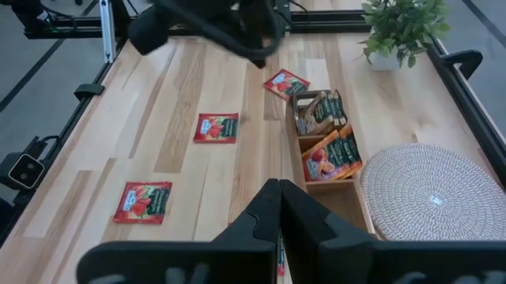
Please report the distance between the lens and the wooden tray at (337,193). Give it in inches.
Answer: Roughly 14.1 inches.
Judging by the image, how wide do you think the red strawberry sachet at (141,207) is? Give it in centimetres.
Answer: Roughly 7.2 centimetres.
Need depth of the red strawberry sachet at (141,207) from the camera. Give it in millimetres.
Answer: Maybe 378 millimetres.
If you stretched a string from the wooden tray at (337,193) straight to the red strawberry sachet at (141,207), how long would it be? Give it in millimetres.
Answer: Approximately 286 millimetres.
